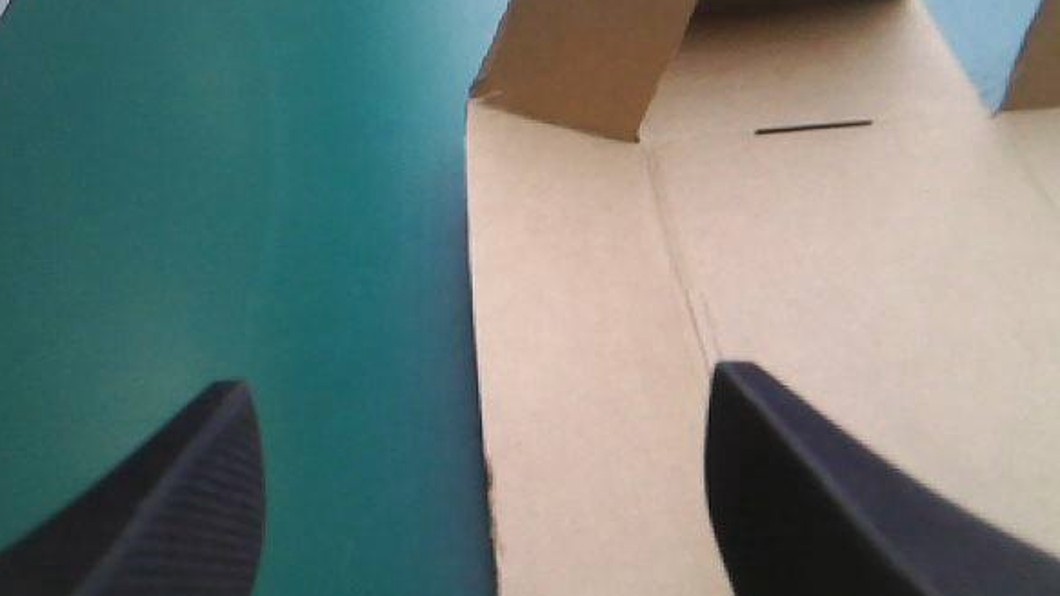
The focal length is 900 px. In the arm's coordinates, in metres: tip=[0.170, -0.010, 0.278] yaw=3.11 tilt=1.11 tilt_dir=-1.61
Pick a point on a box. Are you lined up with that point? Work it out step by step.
Box: at (739, 155)
Spot straight below the gripper: below the picture
Gap right in the picture ~ 0.141 m
Gap up in the picture ~ 0.271 m
Picture right, in the arm's axes = (cos(yaw), sin(yaw)) = (cos(3.11), sin(3.11)) = (-1.000, 0.032)
Picture up, in the arm's axes = (-sin(yaw), cos(yaw)) = (-0.032, -1.000)
Move = gap right * picture right + gap up * picture up = 0.141 * (-1.000, 0.032) + 0.271 * (-0.032, -1.000) = (-0.150, -0.266) m
Target = tip + move = (0.170, -0.010) + (-0.150, -0.266) = (0.020, -0.276) m
Distance to move = sqrt((-0.150)**2 + (-0.266)**2) = 0.305 m
Lined up (within 0.02 m)? 0.305 >= 0.02, so no
